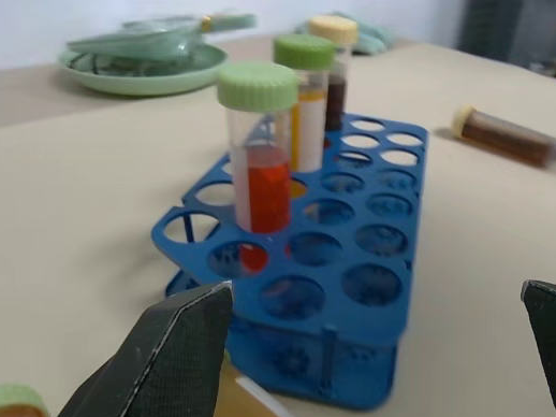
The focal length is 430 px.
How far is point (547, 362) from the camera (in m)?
0.091
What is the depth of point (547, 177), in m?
0.403
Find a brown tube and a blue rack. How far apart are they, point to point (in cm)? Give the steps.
Brown tube: at (522, 144), depth ≈ 42.0 cm
Blue rack: at (319, 325), depth ≈ 16.6 cm
Offset across the image ≈ 23.5 cm
Depth offset = 42.0 − 16.6 = 25.4 cm
Distance = √(offset across the image² + depth offset²) = √(23.5² + 25.4²) = 34.6 cm
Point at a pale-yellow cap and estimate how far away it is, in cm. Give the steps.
Position in the image: (337, 29)
Edges: (310, 22), (357, 36)
Apparent size = √((357 − 310)² + (36 − 22)²) = 49 px
True size ≈ 3.3 cm
Distance = focal length × true size / apparent size = 430 × 3.3 / 49 = 29.0 cm
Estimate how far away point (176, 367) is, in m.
0.070
